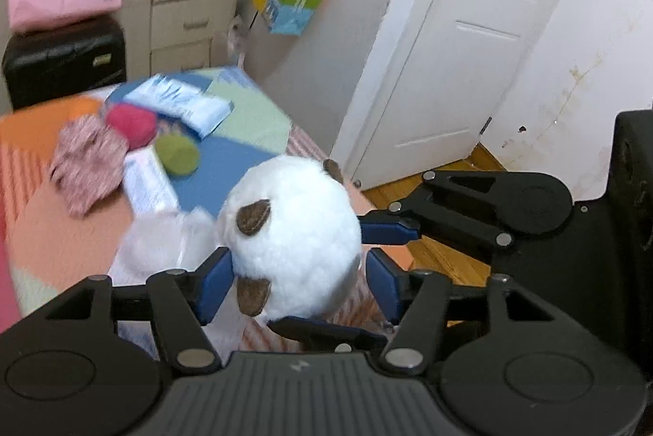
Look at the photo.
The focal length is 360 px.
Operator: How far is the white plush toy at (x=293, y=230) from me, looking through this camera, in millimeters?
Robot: ~145 millimeters.
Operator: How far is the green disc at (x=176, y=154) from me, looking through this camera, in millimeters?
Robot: ~338 millimeters.
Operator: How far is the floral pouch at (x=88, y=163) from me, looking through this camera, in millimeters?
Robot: ~279 millimeters.
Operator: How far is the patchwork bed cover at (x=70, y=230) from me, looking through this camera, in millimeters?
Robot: ~273 millimeters.
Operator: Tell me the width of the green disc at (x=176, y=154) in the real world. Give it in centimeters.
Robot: ~4.0 centimeters.
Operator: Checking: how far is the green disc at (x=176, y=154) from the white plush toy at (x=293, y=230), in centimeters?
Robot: ~23.0 centimeters.
